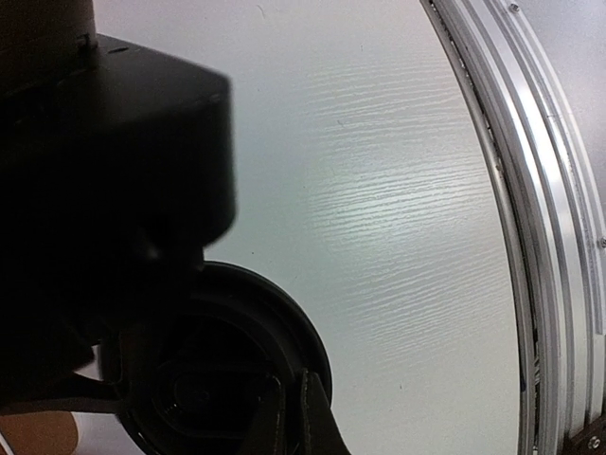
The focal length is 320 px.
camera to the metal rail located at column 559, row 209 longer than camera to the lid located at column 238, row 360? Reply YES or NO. YES
